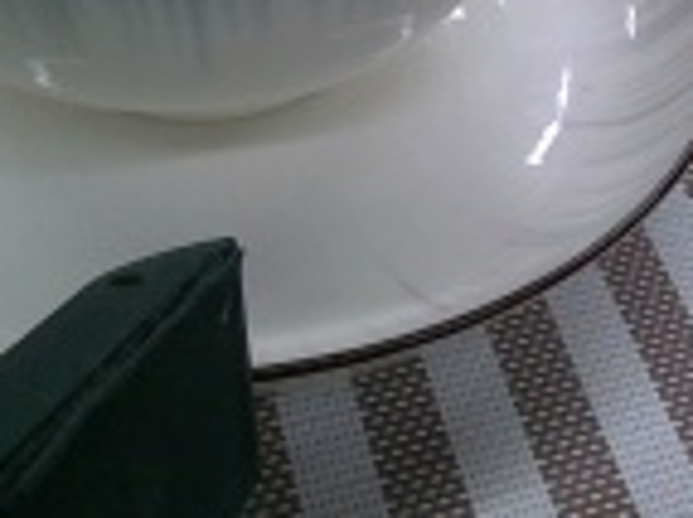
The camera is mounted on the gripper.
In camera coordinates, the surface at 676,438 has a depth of 16 centimeters.
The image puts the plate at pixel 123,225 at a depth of 18 centimeters.
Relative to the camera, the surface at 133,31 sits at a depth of 14 centimeters.
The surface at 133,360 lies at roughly 8 centimeters from the camera.
